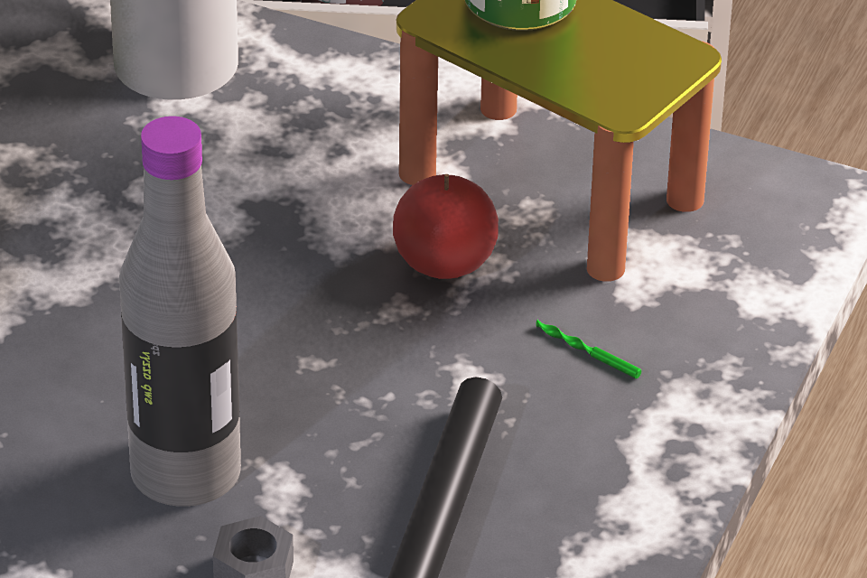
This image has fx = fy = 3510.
> Give me the range from the camera to point (x=638, y=27). (Unit: m) Tell me briefly.
The z-distance from the camera to point (x=638, y=27) is 2.0 metres.
> Say the depth of the nut located at (x=250, y=544). (Unit: m) Use a full sentence.
The camera's distance to the nut located at (x=250, y=544) comes out to 1.9 metres.
> Range to the bottle located at (x=179, y=330)? (Unit: m) Use a full sentence.
The z-distance from the camera to the bottle located at (x=179, y=330) is 1.8 metres.
> From this vantage point, how far off is point (x=189, y=347)? (Unit: m) Tell me briefly.
Point (x=189, y=347) has a depth from the camera of 1.8 metres.
> Please report the distance between the lens and point (x=561, y=403). (Unit: m) Tell me briefly.
The depth of point (x=561, y=403) is 2.0 metres.
> Work out how far point (x=543, y=327) is from the camera's viewpoint. (Unit: m) Tell me briefly.
Point (x=543, y=327) sits 2.0 metres from the camera.
